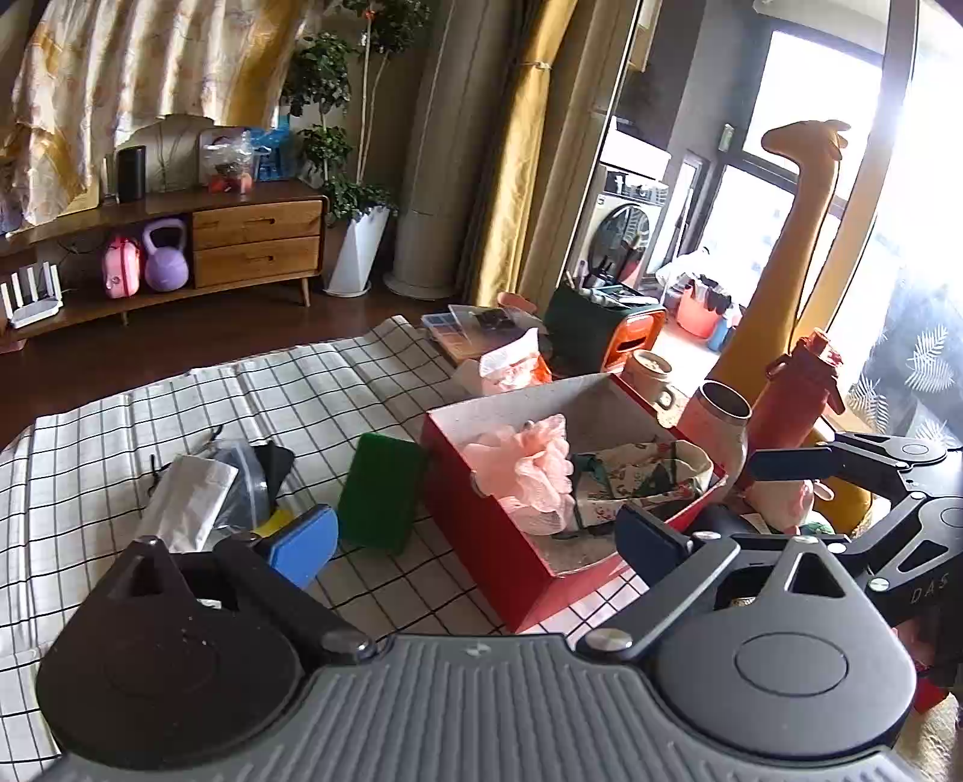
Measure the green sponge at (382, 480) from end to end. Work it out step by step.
Actual size: about 10.4 cm
Opposite edges: (368, 546), (392, 438)
Apparent size = sqrt((392 - 368)^2 + (546 - 438)^2) = 111 px
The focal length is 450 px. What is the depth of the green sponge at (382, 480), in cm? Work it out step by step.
Distance = focal length * actual size / apparent size = 450 * 10.4 / 111 = 42.2 cm
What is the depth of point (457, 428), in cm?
47.2
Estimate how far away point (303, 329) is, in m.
1.608
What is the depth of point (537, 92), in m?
1.418
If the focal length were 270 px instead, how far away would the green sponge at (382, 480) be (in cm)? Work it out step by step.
Distance = focal length * actual size / apparent size = 270 * 10.4 / 111 = 25.3 cm
